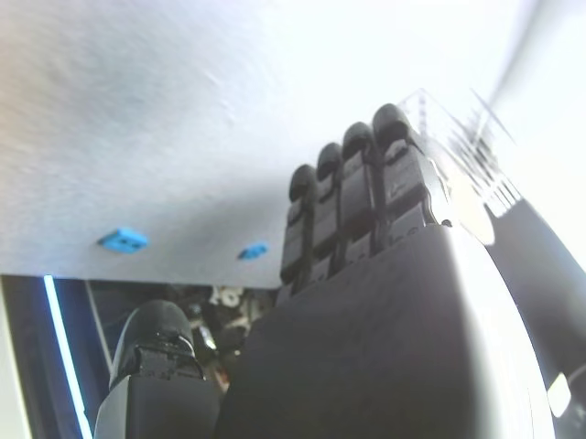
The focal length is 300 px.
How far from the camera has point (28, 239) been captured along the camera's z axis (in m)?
0.258

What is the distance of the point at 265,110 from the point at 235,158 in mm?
63

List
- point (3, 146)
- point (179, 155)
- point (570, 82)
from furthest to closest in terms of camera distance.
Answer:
point (570, 82)
point (179, 155)
point (3, 146)

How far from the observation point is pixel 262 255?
627 mm

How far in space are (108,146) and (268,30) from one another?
141 millimetres

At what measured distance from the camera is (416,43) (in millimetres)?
286

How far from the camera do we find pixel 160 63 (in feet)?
0.608

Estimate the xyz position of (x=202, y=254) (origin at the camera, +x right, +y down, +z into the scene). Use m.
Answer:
(-0.173, 0.033, 0.472)

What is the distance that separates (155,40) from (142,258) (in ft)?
0.949

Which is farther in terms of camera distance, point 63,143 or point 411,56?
point 411,56

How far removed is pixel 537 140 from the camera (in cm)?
46.6

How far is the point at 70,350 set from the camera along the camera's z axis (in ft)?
1.646

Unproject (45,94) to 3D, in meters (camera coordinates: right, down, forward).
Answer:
(-0.152, -0.079, 0.166)

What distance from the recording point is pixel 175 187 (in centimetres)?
29.7

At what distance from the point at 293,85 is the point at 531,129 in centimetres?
41.1

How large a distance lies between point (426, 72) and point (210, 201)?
11.25 inches

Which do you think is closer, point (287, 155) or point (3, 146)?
point (3, 146)

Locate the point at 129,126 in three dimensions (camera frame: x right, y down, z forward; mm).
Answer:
(-131, -76, 213)

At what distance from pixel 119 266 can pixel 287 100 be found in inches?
11.47

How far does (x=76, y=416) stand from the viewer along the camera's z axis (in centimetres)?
45.0

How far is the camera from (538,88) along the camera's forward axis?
0.402 m

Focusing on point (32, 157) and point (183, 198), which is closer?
point (32, 157)

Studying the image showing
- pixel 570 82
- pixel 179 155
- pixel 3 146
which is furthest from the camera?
pixel 570 82
